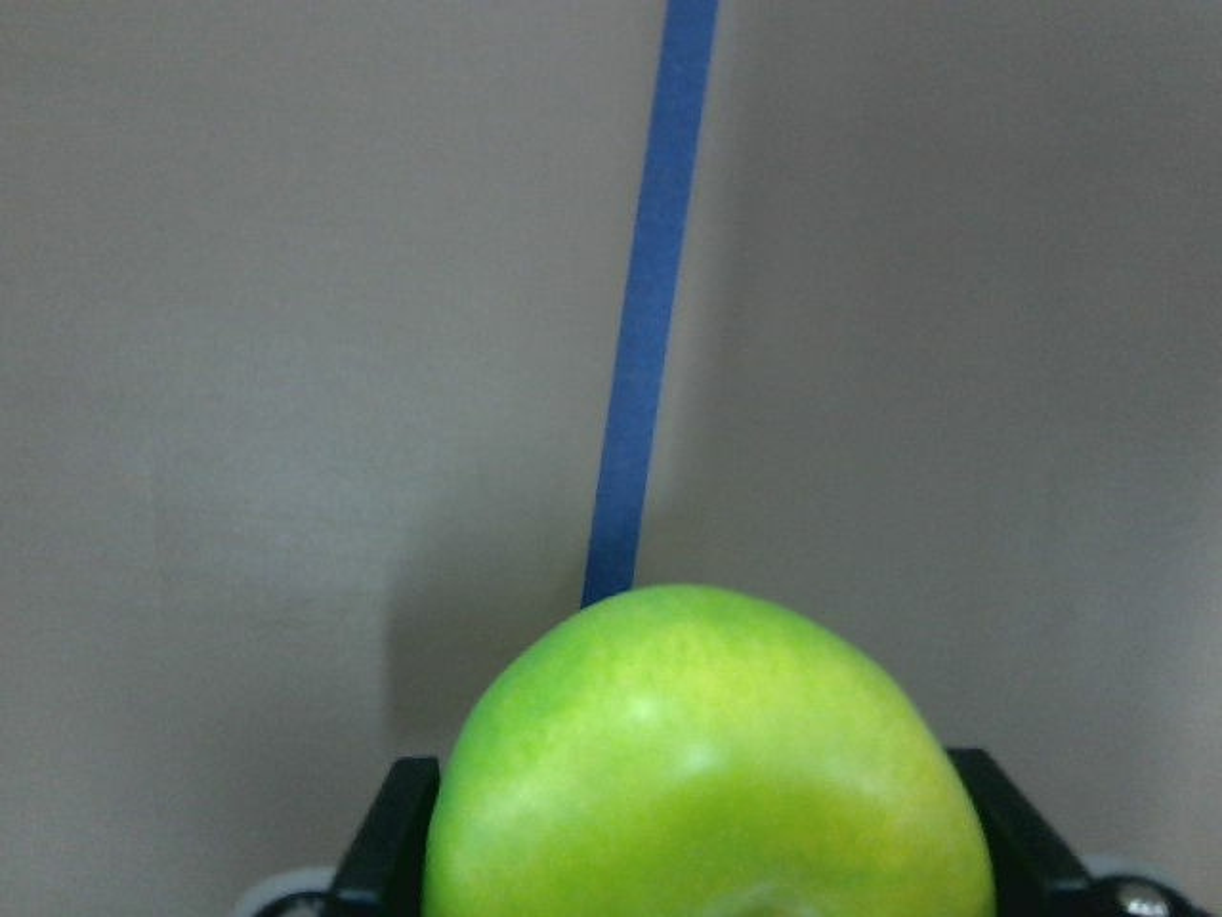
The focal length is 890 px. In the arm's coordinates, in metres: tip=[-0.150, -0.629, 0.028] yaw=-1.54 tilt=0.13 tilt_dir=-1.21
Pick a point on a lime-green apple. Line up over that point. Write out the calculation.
Lime-green apple: pixel (690, 753)
Where the gripper would land: (684, 779)
Error right in the image ≈ -0.006 m
Error up in the image ≈ 0.021 m
Image right, in the arm's axes = (cos(yaw), sin(yaw)) = (cos(-1.54), sin(-1.54)) = (0.031, -1.000)
Image up, in the arm's axes = (-sin(yaw), cos(yaw)) = (1.000, 0.031)
Move = error right × image right + error up × image up = -0.006 × (0.031, -1.000) + 0.021 × (1.000, 0.031) = (0.021, 0.007) m
Goal = tip + move = (-0.150, -0.629) + (0.021, 0.007) = (-0.129, -0.622) m
Distance to move = √(0.021² + 0.007²) = 0.022 m
Lined up already (within 0.02 m)? 0.022 ≥ 0.02, so no
